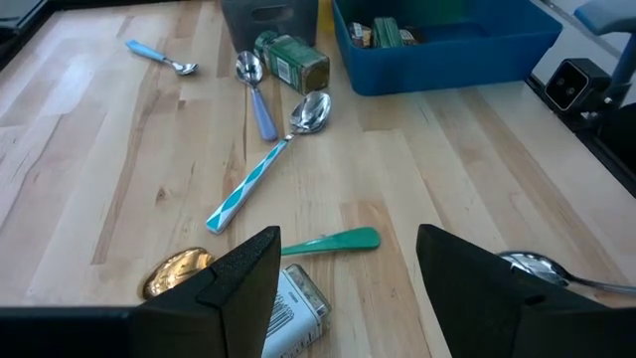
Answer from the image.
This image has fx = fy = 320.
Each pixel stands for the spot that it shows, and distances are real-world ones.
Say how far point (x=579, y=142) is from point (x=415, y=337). 0.289m.
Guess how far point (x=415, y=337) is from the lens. 0.229m.
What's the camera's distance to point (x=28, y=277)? 0.265m.
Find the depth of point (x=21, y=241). 0.287m.
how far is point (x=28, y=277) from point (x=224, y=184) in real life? 0.175m.
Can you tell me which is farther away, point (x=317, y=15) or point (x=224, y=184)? Point (x=317, y=15).
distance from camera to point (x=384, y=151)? 0.346m.
